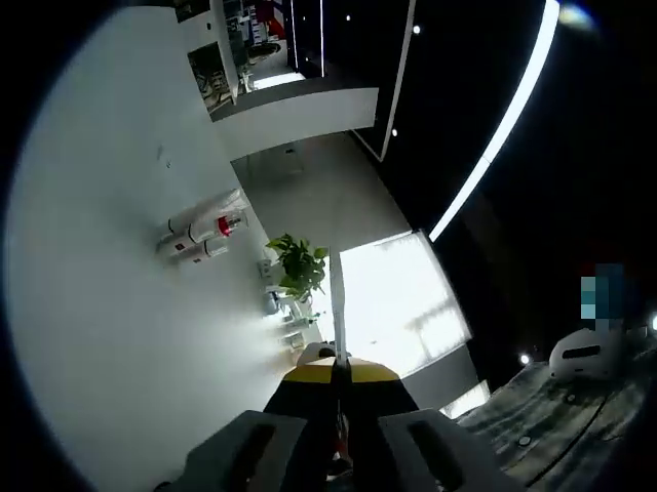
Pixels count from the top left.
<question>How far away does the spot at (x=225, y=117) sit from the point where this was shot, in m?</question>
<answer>around 1.86 meters</answer>
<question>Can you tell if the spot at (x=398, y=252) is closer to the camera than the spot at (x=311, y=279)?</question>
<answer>no</answer>
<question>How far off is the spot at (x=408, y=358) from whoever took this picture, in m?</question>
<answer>around 2.32 meters</answer>
